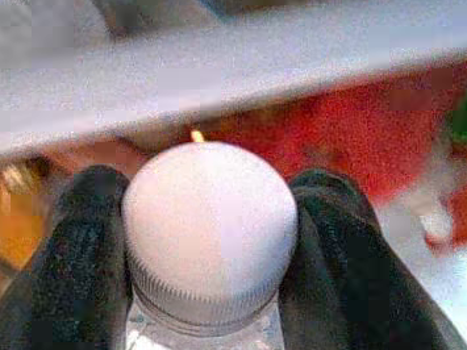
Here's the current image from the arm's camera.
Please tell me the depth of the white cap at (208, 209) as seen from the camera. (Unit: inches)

About 3.3 inches

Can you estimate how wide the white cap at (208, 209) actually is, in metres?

About 0.026 metres

